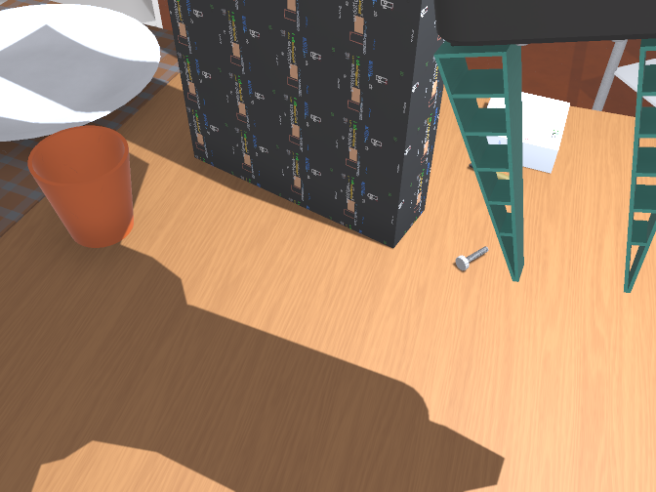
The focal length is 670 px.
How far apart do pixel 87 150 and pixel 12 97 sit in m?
0.198

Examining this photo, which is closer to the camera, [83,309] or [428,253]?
[83,309]

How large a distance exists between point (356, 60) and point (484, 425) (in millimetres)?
257

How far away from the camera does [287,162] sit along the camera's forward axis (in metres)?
0.556

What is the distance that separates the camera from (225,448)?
0.429 meters

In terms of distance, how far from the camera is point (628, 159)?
633 millimetres

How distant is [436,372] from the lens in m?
0.468

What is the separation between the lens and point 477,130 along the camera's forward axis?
29.2cm

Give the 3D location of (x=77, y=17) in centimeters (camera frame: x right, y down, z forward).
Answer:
(-28.3, -25.9, 76.8)

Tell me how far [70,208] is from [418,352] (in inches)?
10.97

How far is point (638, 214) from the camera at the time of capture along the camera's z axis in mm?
581

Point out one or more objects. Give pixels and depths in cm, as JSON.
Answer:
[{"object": "bolt", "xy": [465, 262], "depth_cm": 52.6}, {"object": "cup", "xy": [92, 201], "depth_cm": 50.4}, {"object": "plate", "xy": [29, 71], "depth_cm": 71.5}]

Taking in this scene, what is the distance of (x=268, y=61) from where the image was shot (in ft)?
1.626

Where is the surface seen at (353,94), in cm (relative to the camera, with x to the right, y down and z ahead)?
(1.8, -10.6, 46.9)

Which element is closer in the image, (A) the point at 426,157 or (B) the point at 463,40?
(B) the point at 463,40

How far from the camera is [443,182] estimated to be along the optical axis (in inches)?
23.94

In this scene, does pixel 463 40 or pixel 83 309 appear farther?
pixel 83 309

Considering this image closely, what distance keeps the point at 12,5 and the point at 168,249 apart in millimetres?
474
